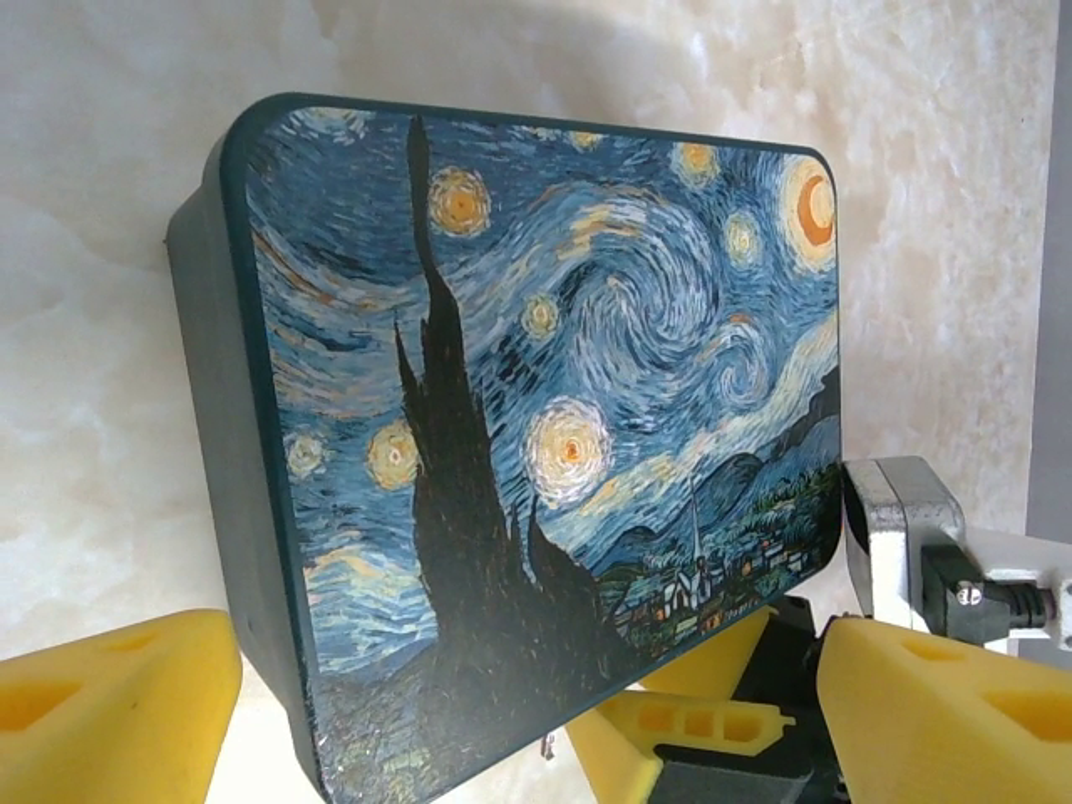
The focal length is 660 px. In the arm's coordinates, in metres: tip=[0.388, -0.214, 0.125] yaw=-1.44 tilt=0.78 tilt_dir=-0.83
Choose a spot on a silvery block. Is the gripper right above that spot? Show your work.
Silvery block: at (896, 528)
Where the gripper would land: (413, 588)
Gap right in the image ≈ 0.125 m
Gap up in the image ≈ 0.000 m
Image right, in the arm's axes = (cos(yaw), sin(yaw)) = (cos(-1.44), sin(-1.44)) = (0.130, -0.991)
Image up, in the arm's axes = (-sin(yaw), cos(yaw)) = (0.991, 0.130)
Move = gap right * image right + gap up * image up = 0.125 * (0.130, -0.991) + 0.000 * (0.991, 0.130) = (0.016, -0.124) m
Target = tip + move = (0.388, -0.214) + (0.016, -0.124) = (0.404, -0.338) m
Length of the move = sqrt(0.016^2 + (-0.124)^2) = 0.125 m
Lined up (within 0.02 m)? 0.125 >= 0.02, so no
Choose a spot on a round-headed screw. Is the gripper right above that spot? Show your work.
Round-headed screw: at (967, 592)
Where the gripper would land: (413, 588)
Gap right in the image ≈ 0.121 m
Gap up in the image ≈ -0.012 m
Image right, in the arm's axes = (cos(yaw), sin(yaw)) = (cos(-1.44), sin(-1.44)) = (0.130, -0.991)
Image up, in the arm's axes = (-sin(yaw), cos(yaw)) = (0.991, 0.130)
Move = gap right * image right + gap up * image up = 0.121 * (0.130, -0.991) + (-0.012) * (0.991, 0.130) = (0.004, -0.121) m
Target = tip + move = (0.388, -0.214) + (0.004, -0.121) = (0.392, -0.335) m
Length of the move = sqrt(0.004^2 + (-0.121)^2) = 0.121 m
Lined up (within 0.02 m)? 0.121 >= 0.02, so no
